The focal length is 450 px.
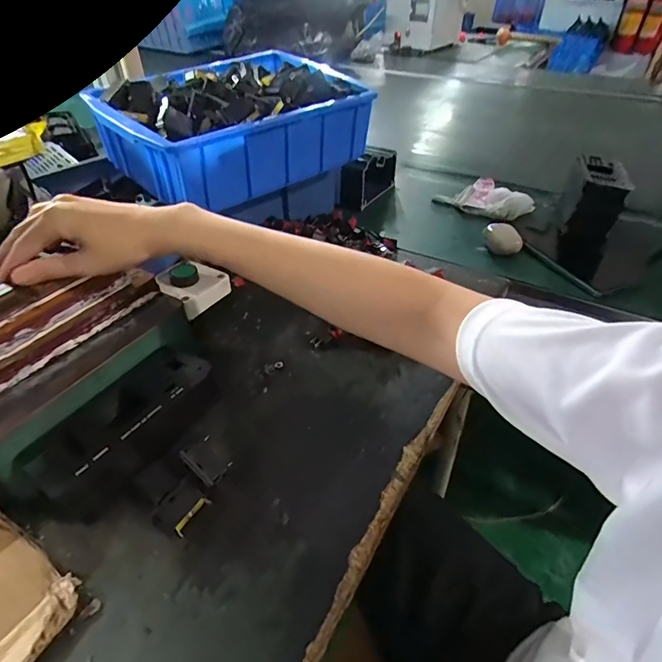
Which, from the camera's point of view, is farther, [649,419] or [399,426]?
[399,426]

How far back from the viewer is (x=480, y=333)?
0.917 feet

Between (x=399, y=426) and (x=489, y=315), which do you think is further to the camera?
(x=399, y=426)

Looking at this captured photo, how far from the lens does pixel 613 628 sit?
0.979ft

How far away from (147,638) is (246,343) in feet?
0.873

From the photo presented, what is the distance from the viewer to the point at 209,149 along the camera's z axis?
0.434 m

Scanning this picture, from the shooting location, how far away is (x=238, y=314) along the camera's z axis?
1.663 ft

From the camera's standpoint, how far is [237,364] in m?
0.446

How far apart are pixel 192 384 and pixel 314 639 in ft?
0.676

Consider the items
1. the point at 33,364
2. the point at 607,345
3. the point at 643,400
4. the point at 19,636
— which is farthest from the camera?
the point at 33,364

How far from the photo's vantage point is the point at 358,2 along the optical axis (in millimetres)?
1514

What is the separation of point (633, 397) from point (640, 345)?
0.029 m

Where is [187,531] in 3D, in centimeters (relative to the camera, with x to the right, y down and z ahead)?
(-10.2, 14.3, 31.6)

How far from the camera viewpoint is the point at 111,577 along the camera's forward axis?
29.9 centimetres

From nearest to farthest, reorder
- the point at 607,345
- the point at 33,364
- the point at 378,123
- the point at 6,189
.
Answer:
1. the point at 607,345
2. the point at 33,364
3. the point at 6,189
4. the point at 378,123

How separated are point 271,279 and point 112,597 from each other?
240mm

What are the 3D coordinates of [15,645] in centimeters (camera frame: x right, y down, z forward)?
(-18.5, 18.5, 26.2)

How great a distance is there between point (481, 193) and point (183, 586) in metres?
0.650

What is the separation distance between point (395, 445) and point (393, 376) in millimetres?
75

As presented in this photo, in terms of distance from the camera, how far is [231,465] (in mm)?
352

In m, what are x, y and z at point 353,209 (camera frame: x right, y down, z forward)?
(0.034, -0.185, 0.679)

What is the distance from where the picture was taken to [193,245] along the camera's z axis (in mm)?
343

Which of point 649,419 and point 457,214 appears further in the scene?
point 457,214
